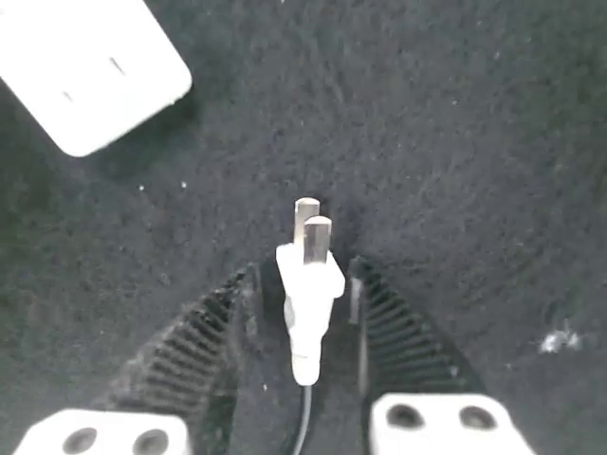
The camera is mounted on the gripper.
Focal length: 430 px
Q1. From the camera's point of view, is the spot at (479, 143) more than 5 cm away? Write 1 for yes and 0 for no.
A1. 1

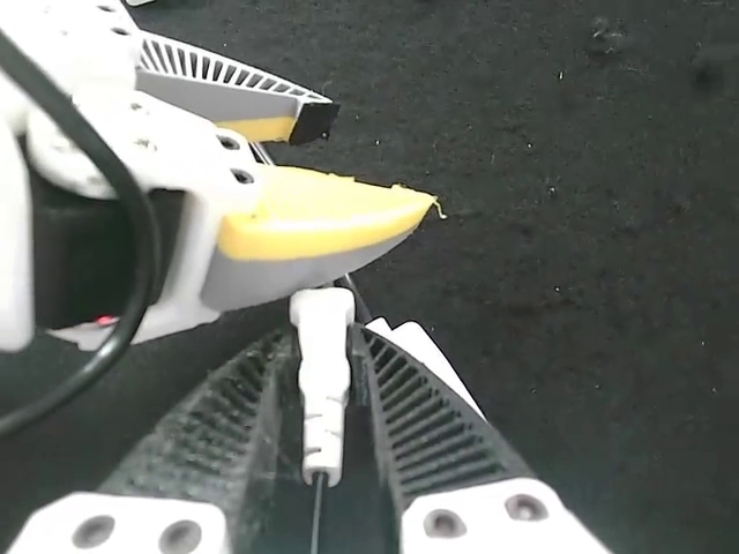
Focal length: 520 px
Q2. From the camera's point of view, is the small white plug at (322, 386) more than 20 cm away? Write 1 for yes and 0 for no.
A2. 0

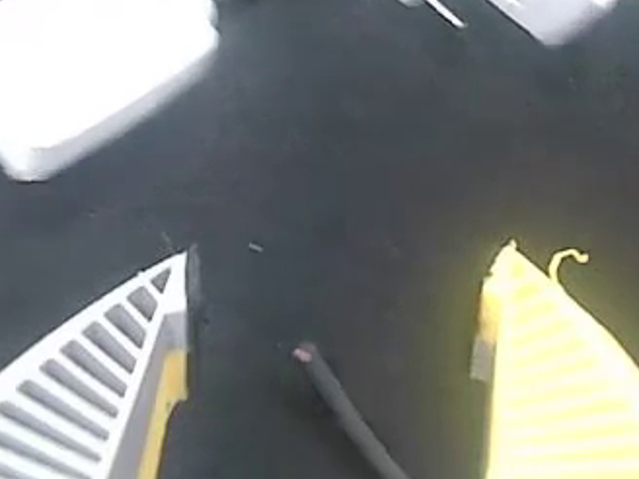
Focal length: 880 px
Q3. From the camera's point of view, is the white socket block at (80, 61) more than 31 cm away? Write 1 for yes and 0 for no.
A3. 0

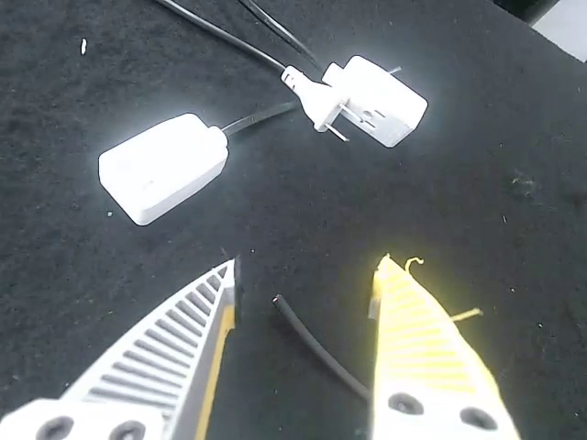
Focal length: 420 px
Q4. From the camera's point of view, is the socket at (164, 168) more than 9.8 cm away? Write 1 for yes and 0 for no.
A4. 1

